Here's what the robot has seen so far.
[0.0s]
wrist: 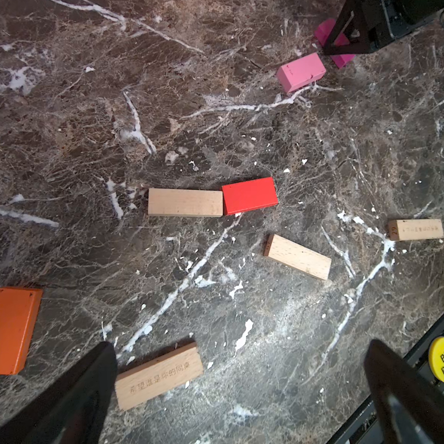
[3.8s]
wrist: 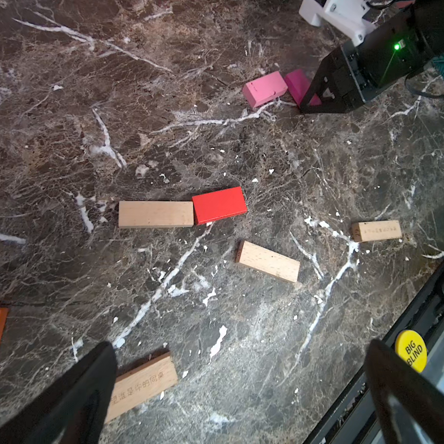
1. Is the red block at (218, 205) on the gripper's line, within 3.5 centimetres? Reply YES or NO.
NO.
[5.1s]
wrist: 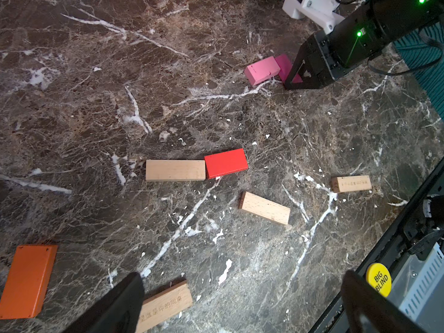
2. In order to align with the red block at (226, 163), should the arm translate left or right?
Left.
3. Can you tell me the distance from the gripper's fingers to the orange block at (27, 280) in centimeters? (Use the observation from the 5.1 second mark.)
About 23.8 centimetres.
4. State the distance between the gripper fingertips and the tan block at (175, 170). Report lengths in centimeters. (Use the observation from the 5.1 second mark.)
About 19.7 centimetres.
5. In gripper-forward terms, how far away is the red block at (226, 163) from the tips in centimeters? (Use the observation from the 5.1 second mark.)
About 20.0 centimetres.
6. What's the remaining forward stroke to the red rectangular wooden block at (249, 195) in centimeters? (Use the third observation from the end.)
About 19.4 centimetres.
